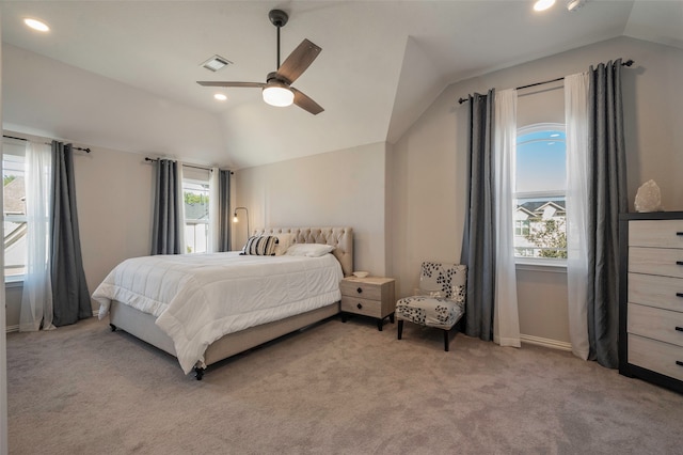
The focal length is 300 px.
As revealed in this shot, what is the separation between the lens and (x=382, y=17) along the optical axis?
107 inches

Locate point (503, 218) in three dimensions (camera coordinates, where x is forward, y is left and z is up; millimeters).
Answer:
(3299, -1783, 100)

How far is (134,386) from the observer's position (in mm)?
2439

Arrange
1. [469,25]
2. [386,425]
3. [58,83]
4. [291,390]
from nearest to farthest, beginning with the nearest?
[386,425], [291,390], [469,25], [58,83]

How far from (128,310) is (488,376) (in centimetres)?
372

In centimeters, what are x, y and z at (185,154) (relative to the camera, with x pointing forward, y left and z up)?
(525, 274, 128)

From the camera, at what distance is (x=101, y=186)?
4414 mm

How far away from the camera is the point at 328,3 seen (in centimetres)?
256

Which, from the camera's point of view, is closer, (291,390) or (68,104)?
(291,390)

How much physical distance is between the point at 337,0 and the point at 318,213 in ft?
9.52

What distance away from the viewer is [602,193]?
109 inches

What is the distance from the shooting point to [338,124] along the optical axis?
420cm

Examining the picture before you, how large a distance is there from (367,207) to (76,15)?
3.56m

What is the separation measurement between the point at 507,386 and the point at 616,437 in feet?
2.21

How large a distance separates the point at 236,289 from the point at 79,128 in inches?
134

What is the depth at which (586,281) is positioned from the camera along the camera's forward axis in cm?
291

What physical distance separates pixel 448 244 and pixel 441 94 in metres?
1.95

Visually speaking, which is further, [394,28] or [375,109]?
[375,109]

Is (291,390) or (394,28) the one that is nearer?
(291,390)

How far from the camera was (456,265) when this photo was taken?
3613mm

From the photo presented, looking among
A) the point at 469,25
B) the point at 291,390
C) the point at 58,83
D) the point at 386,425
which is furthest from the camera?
the point at 58,83

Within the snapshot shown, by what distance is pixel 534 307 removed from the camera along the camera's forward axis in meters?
3.30

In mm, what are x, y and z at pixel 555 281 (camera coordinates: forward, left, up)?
(3209, -2296, -578)
